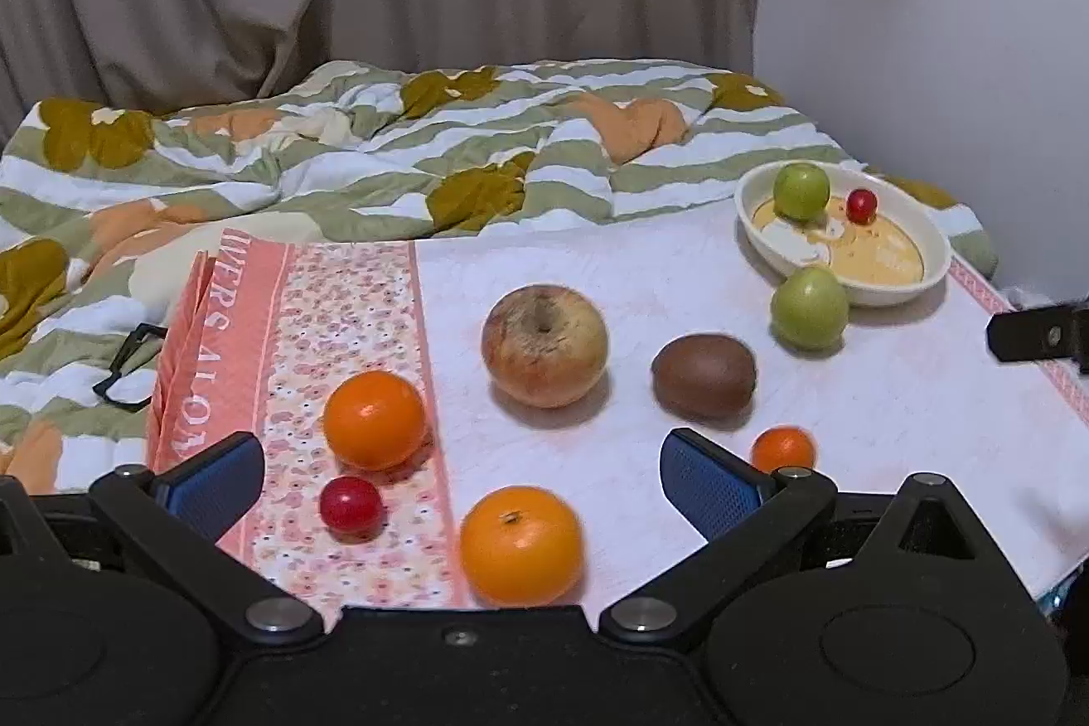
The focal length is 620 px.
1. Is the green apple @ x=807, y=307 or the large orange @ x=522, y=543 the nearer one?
The large orange, by the look of it.
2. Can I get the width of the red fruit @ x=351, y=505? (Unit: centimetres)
That'd be about 3.3 cm.
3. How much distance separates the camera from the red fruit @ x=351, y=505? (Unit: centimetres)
Approximately 29.8 cm.
